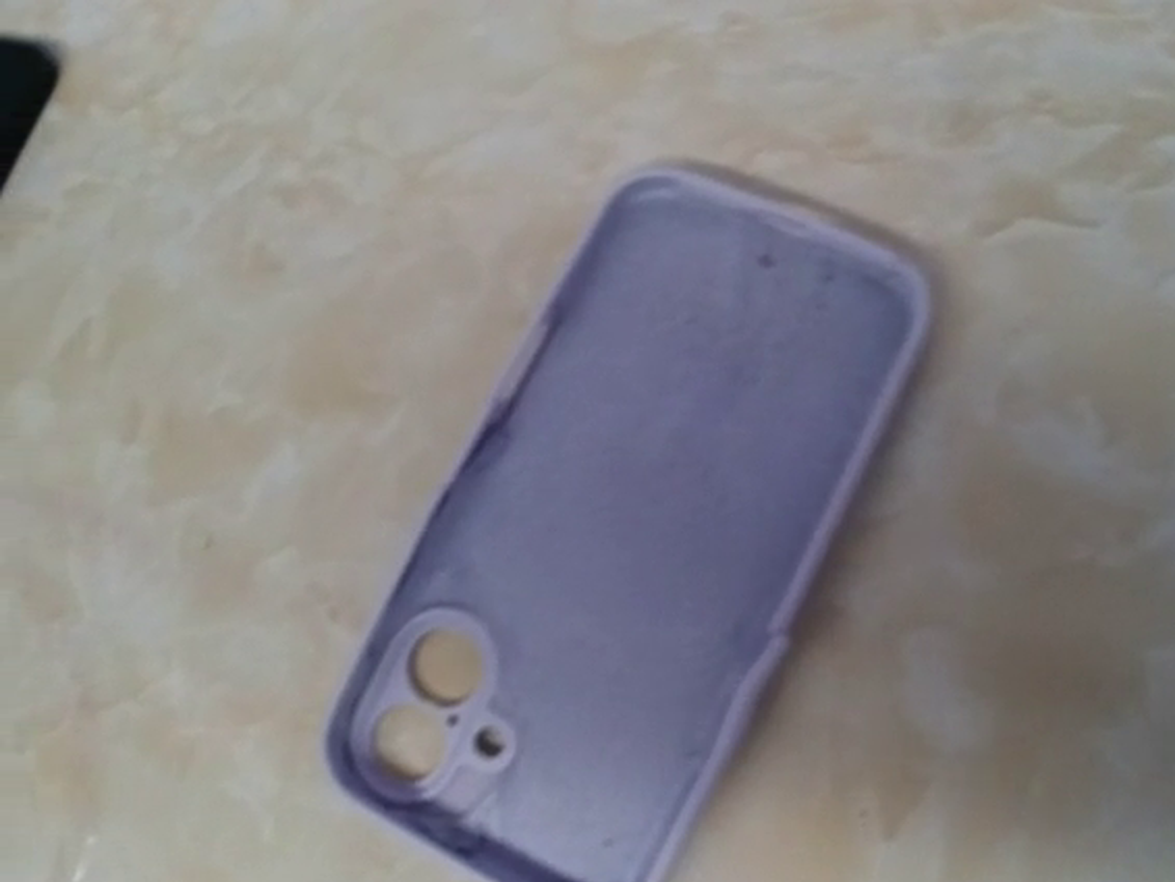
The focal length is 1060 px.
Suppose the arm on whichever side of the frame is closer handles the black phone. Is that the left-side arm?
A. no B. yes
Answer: B.
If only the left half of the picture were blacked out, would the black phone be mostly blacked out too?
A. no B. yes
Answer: B.
